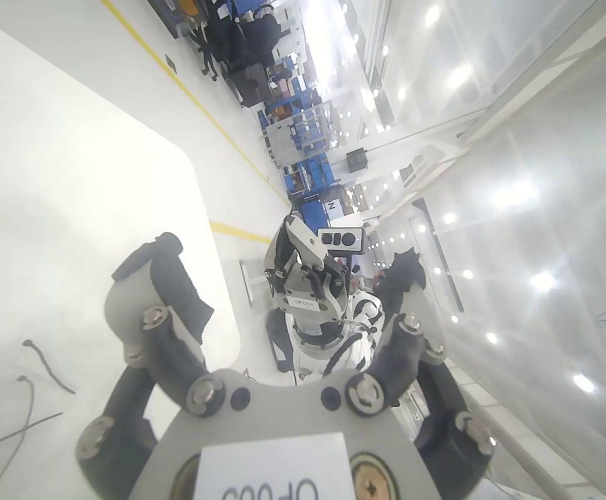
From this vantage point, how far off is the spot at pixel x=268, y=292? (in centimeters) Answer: 269.5 centimeters
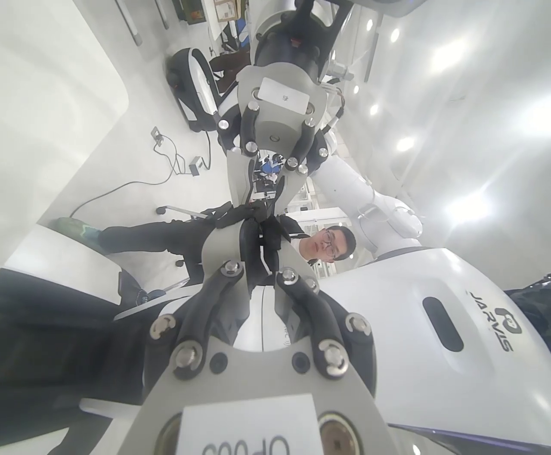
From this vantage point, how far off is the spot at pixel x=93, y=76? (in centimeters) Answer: 34.4 centimeters
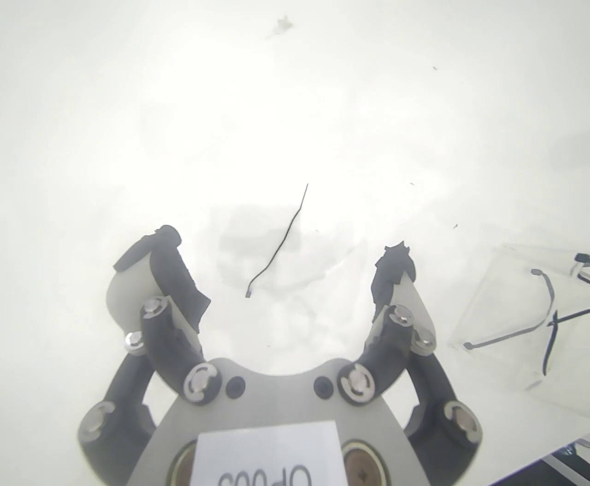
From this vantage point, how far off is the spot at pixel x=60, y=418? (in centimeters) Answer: 17.2 centimeters
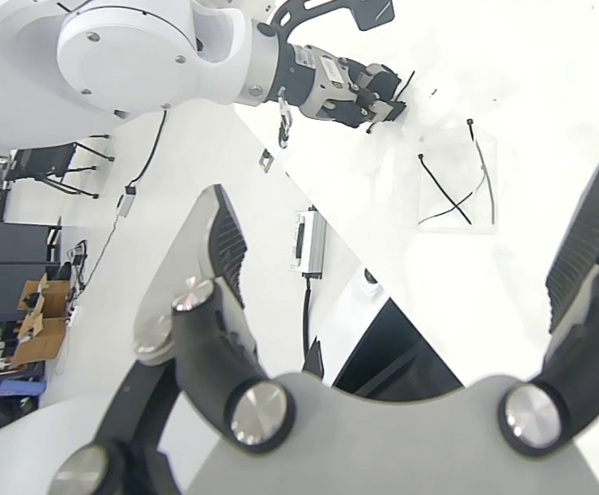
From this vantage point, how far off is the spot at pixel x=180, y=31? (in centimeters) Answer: 25.2 centimeters
